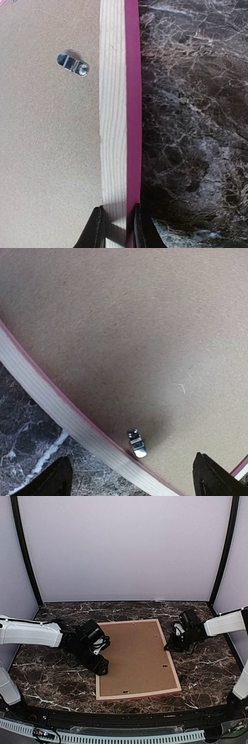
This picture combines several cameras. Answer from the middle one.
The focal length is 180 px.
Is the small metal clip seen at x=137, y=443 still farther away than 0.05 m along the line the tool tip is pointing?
No.
